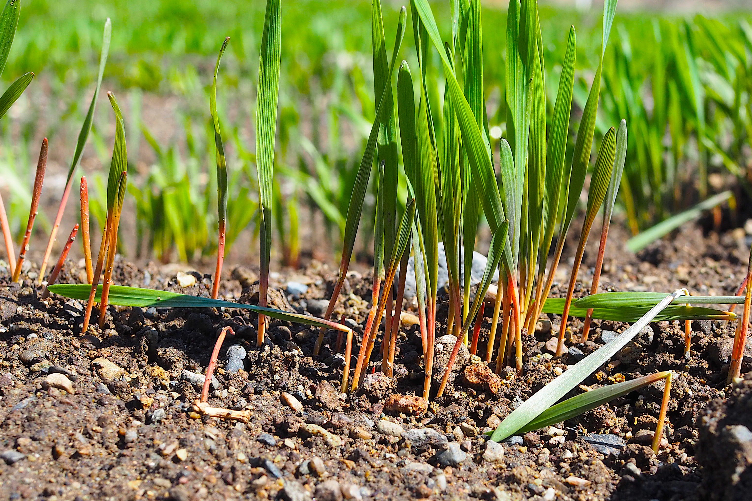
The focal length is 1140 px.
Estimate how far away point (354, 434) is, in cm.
30.9
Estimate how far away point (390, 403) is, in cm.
32.0
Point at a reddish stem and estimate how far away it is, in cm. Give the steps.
Location: (33, 205)
Opposite edges: (15, 281), (47, 137)
Size in the image = √((47 − 15)² + (281 − 137)²) = 148 px
Actual size ≈ 4.2 cm
Distance = focal length × actual size / size in the image = 1140 × 4.2 / 148 = 32.4 cm
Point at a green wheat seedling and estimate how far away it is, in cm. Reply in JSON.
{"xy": [266, 137], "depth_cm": 31.0}
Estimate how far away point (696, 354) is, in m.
0.34
